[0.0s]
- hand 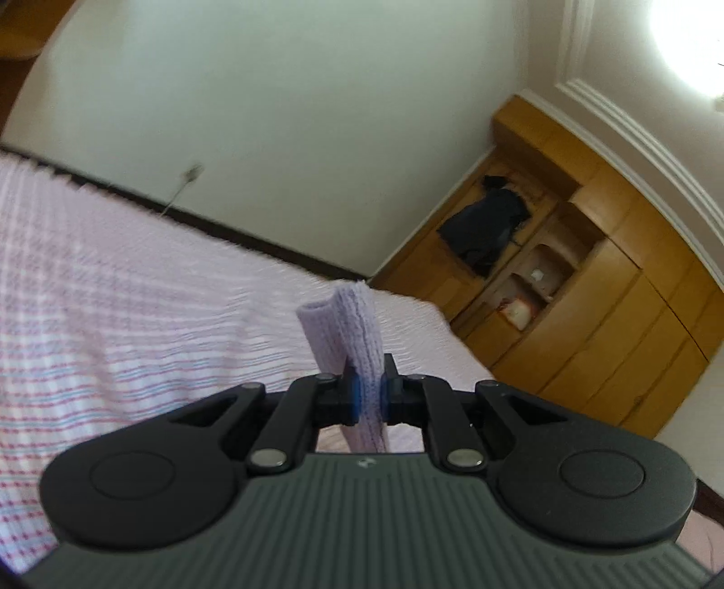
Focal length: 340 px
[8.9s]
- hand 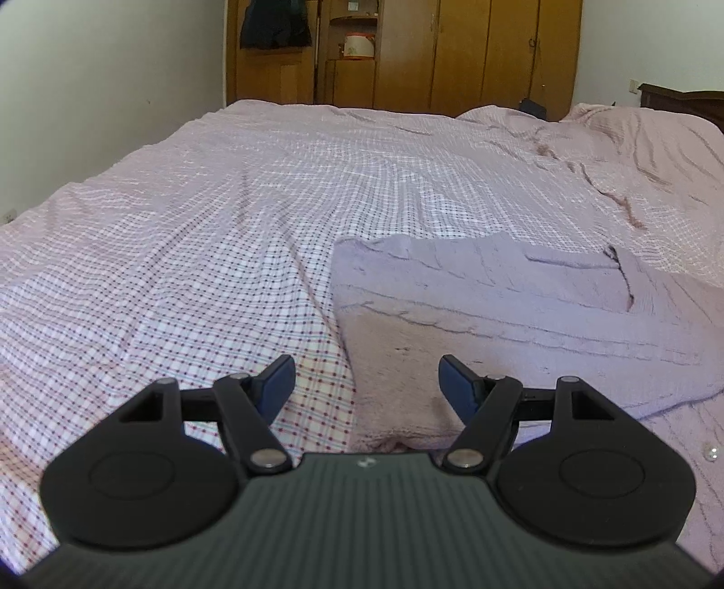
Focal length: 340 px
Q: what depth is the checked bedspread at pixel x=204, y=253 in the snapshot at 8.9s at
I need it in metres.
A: 0.28 m.
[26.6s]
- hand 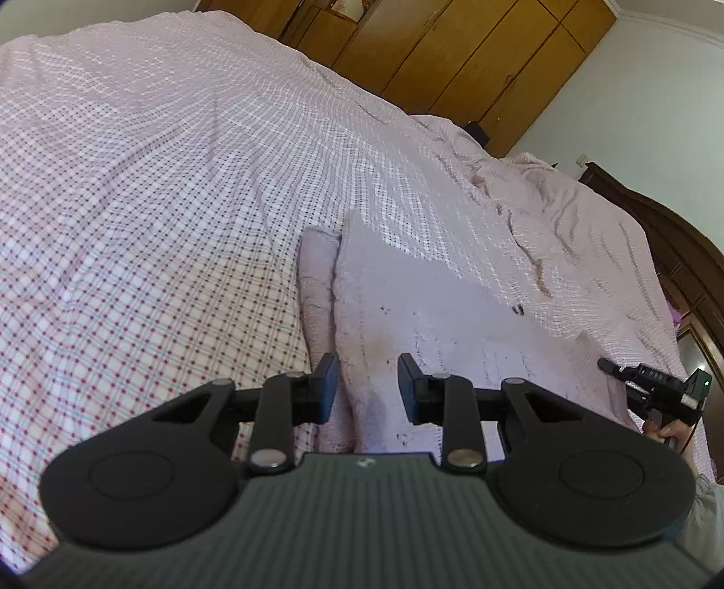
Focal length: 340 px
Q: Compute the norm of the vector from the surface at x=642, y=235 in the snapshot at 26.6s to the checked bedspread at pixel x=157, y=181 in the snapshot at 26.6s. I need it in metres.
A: 1.67 m.
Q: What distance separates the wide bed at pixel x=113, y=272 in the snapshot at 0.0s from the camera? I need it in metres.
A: 0.21 m.
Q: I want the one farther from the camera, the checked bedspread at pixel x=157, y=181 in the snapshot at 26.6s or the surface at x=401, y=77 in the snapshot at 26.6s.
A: The surface at x=401, y=77 in the snapshot at 26.6s.
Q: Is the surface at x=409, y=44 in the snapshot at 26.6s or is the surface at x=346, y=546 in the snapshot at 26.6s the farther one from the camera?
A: The surface at x=409, y=44 in the snapshot at 26.6s.
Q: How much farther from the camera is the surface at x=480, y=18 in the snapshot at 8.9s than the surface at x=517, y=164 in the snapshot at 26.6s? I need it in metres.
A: 0.42 m.
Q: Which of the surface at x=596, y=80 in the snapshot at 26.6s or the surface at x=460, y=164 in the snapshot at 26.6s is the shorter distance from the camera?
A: The surface at x=460, y=164 in the snapshot at 26.6s.
